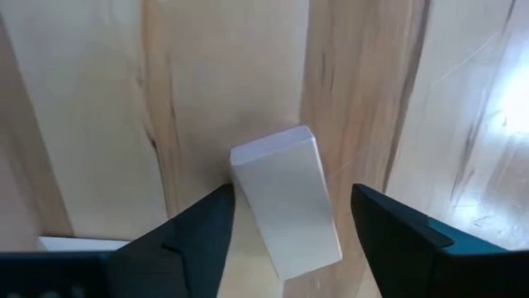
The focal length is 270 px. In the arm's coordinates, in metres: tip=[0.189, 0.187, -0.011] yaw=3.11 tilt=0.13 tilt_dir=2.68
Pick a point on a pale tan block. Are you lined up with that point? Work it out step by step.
Pale tan block: pixel (287, 203)
Spot straight below the gripper: (294, 195)
Error right in the picture ≈ -0.005 m
Error up in the picture ≈ 0.004 m
Picture right, in the arm's axes = (cos(yaw), sin(yaw)) = (cos(3.11), sin(3.11)) = (-1.000, 0.032)
Picture up, in the arm's axes = (-sin(yaw), cos(yaw)) = (-0.032, -1.000)
Move = error right × picture right + error up × picture up = -0.005 × (-1.000, 0.032) + 0.004 × (-0.032, -1.000) = (0.005, -0.004) m
New position = tip + move = (0.189, 0.187) + (0.005, -0.004) = (0.194, 0.183) m
Length of the move = √(0.005² + (-0.004)²) = 0.006 m
Lined up (within 0.02 m)? 0.006 < 0.02, so yes
